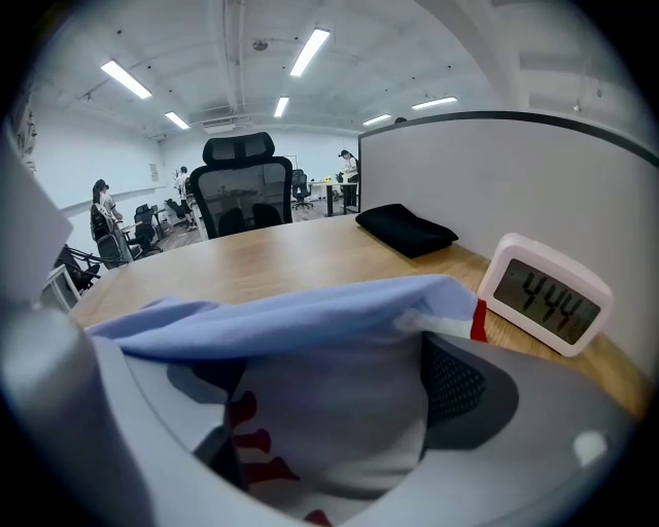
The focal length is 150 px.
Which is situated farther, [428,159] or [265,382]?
[428,159]

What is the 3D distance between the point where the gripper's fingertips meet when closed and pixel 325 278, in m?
0.084

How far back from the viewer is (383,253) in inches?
9.30

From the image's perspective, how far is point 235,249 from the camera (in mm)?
267

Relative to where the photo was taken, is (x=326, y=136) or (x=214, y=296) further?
(x=326, y=136)

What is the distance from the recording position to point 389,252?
0.237 m

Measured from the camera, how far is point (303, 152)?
4.907m

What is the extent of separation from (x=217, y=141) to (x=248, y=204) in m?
0.378

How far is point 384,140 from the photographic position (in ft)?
1.113

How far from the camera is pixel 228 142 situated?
61.8cm

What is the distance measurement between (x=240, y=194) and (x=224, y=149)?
26.0 centimetres

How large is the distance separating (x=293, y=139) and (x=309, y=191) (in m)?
2.257

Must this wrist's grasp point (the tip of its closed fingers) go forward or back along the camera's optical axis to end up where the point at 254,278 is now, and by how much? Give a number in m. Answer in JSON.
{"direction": "forward", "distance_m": 0.081}

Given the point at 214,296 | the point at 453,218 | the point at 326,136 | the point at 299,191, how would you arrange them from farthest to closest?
the point at 326,136 > the point at 299,191 > the point at 453,218 > the point at 214,296

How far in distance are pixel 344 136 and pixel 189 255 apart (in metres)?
6.668

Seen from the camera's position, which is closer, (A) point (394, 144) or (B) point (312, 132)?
(A) point (394, 144)

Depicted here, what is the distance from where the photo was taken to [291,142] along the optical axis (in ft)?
15.194

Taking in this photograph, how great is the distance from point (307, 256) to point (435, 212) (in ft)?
0.899

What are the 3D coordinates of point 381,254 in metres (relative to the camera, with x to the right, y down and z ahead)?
(0.080, -0.004, 0.233)

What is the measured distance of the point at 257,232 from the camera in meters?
0.345

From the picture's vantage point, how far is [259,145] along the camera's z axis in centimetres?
66.9

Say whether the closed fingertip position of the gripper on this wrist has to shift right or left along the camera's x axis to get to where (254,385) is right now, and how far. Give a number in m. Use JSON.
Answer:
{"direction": "left", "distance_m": 0.034}

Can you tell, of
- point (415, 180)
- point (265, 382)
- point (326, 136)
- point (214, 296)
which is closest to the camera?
point (265, 382)

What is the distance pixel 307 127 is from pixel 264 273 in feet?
20.726

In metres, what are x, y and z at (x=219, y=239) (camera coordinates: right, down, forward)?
(-0.256, -0.041, 0.321)

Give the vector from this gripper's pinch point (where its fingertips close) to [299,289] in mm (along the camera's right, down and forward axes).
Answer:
(-26, -17, 62)

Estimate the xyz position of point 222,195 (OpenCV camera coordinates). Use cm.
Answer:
(-53.2, -31.0, 66.3)
